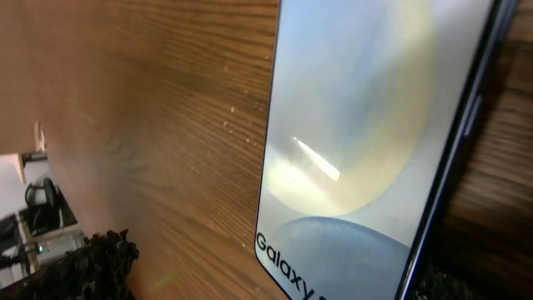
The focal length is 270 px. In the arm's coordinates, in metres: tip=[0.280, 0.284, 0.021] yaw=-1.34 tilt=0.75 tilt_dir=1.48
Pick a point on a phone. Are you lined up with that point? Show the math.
Phone: at (381, 61)
Where the gripper would land if lowered straight down: (306, 221)
Gap right in the picture ≈ 0.025 m
Gap up in the picture ≈ 0.063 m
Picture right, in the arm's axes = (cos(yaw), sin(yaw)) = (cos(-1.34), sin(-1.34)) = (0.229, -0.973)
Picture up, in the arm's axes = (-sin(yaw), cos(yaw)) = (0.973, 0.229)
Move = gap right · picture right + gap up · picture up = 0.025 · (0.229, -0.973) + 0.063 · (0.973, 0.229) = (0.067, -0.010) m
Target = tip + move = (0.280, 0.284) + (0.067, -0.010) = (0.347, 0.274) m
Length of the move = √(0.067² + (-0.010)²) = 0.068 m
Lined up (within 0.02 m)? 0.068 ≥ 0.02, so no
